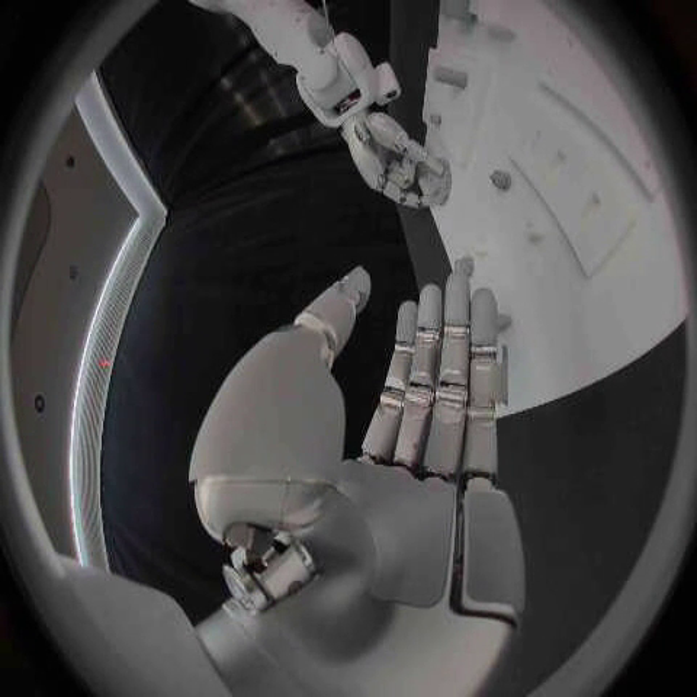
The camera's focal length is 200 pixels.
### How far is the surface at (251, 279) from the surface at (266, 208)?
Roughly 0.49 meters

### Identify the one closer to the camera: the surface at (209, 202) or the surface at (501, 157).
The surface at (501, 157)

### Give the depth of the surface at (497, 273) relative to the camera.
Roughly 0.17 meters

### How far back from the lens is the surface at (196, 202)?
Roughly 1.12 meters

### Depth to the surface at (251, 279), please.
Roughly 0.81 meters

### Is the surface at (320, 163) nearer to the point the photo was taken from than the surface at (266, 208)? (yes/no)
No

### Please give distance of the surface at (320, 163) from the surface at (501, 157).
Roughly 1.53 meters

